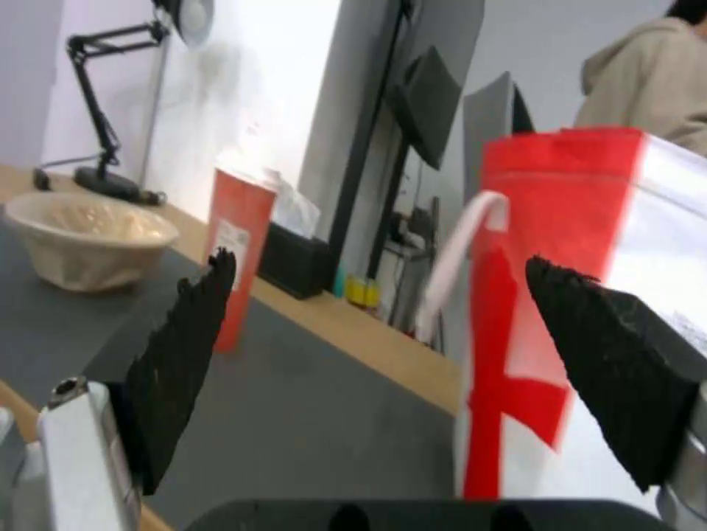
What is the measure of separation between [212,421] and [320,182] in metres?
0.738

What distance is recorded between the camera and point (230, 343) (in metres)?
0.489

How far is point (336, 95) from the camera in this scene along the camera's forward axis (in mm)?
1001

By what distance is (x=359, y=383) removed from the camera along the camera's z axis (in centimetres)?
57.0

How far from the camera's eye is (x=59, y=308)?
1.521 feet

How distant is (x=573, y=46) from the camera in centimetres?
244.7

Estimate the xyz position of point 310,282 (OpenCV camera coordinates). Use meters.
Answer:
(-0.099, 0.030, 0.811)

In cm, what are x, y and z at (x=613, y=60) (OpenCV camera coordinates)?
(70.8, -41.7, 96.5)

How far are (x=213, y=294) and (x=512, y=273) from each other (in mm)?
215

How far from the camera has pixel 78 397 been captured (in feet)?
0.228

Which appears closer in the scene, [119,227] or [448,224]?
[119,227]

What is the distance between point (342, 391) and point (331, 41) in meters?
0.683

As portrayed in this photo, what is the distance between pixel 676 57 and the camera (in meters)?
0.820

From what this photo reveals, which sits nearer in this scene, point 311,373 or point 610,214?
point 610,214

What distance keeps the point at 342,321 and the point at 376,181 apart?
72.3 centimetres

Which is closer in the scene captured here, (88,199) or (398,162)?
(88,199)

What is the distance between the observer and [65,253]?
0.418m

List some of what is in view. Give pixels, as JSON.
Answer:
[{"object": "cup", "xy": [240, 255]}]
